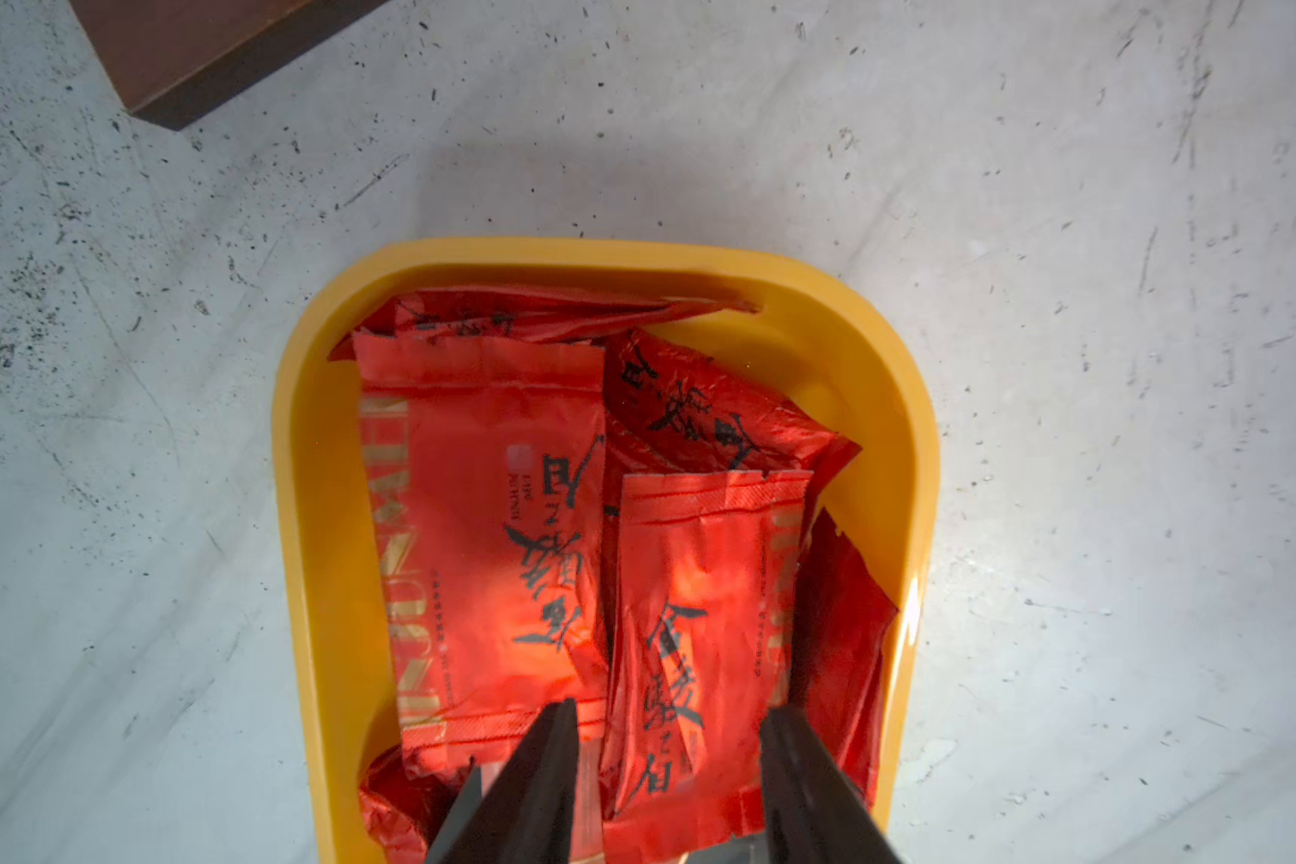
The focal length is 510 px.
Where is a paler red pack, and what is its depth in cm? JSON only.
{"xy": [711, 528], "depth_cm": 13.0}
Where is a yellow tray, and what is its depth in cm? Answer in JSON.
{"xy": [881, 399], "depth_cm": 12.5}
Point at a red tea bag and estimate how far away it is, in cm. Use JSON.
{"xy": [847, 612], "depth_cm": 13.8}
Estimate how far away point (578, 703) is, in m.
0.136
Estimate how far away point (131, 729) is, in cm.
23.6
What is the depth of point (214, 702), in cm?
22.9
